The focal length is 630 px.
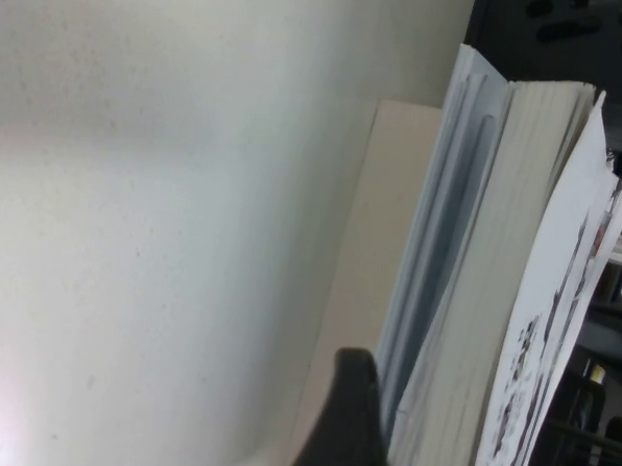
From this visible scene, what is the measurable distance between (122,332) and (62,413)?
22 mm

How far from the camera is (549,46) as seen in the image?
29.0 cm

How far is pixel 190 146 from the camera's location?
0.156 m

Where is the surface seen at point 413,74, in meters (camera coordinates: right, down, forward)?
(0.043, -0.066, 0.263)

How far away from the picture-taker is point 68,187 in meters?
0.127

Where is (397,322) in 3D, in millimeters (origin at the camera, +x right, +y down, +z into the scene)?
(28, 29, 205)

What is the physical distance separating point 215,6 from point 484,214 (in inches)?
3.91

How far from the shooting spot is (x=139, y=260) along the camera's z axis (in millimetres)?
149

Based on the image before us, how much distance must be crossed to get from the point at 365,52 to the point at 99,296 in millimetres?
130

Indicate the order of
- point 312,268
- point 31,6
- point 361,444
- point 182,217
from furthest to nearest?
point 312,268 > point 182,217 > point 31,6 > point 361,444

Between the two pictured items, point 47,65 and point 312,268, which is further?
point 312,268

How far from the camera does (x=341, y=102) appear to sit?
0.216 m

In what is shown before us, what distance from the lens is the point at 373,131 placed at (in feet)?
0.792

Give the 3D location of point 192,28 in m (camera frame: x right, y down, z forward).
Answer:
(-0.028, -0.048, 0.148)

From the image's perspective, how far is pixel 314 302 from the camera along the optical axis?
0.237 metres

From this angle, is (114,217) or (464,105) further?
(464,105)

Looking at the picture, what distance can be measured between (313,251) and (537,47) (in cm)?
15.3

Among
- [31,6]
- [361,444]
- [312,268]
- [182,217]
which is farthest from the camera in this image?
[312,268]

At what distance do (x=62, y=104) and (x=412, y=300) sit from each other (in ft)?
0.411

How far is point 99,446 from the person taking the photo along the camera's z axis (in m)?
0.154

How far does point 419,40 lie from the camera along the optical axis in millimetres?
261

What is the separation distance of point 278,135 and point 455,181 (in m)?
0.060

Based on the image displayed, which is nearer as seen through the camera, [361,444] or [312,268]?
[361,444]
